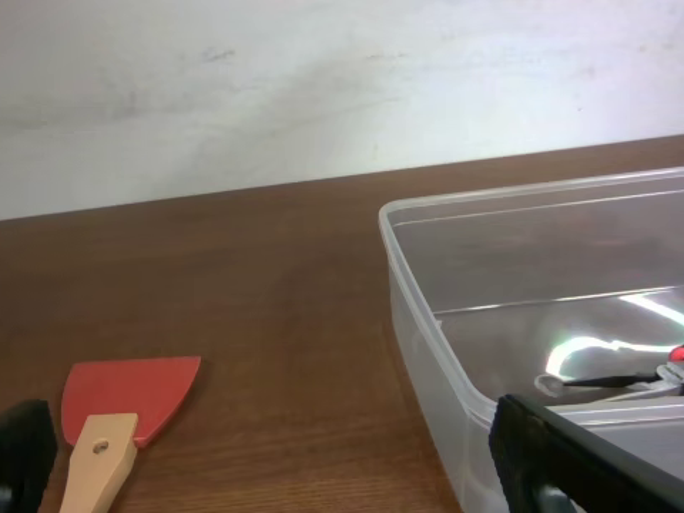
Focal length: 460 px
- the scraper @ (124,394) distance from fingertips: 10 inches
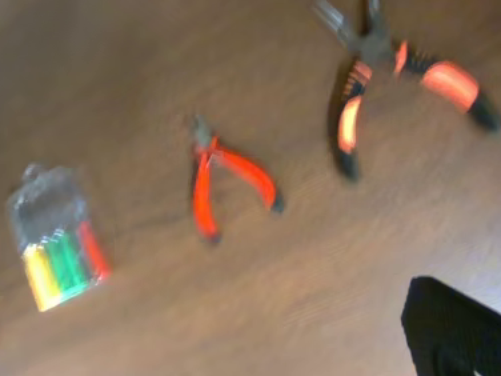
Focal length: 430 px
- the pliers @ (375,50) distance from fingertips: 12 inches
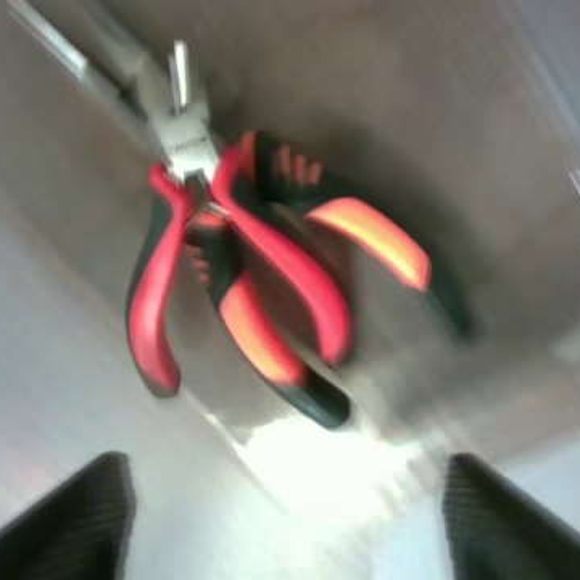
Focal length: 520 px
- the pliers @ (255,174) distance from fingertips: 3 inches
